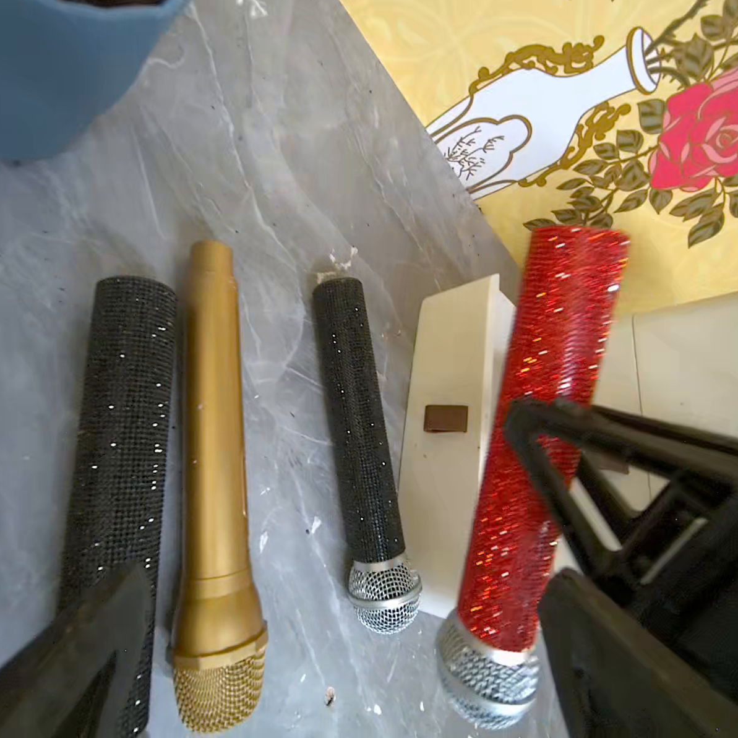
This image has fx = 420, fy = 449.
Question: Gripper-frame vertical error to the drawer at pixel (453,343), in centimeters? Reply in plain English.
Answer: In the gripper frame, the vertical correction needed to align with the drawer at pixel (453,343) is 7.1 cm down.

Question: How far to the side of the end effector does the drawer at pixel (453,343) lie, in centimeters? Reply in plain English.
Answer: Centering the tool tip on the drawer at pixel (453,343) calls for a sideways translation of 10.5 cm right.

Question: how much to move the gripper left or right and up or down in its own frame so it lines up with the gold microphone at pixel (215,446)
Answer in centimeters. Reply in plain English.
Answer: The sideways and vertical offset from the gripper's axis to the gold microphone at pixel (215,446) is 6.6 cm left and 5.4 cm down.

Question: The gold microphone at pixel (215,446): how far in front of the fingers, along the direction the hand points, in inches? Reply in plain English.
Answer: The axial distance from the jaws to the gold microphone at pixel (215,446) is 4.6 in.

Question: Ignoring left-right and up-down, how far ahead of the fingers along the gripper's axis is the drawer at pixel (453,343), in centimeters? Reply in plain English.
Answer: Ignoring sideways offset, the drawer at pixel (453,343) is ahead of the fingertips along the tool axis by 27.5 cm.

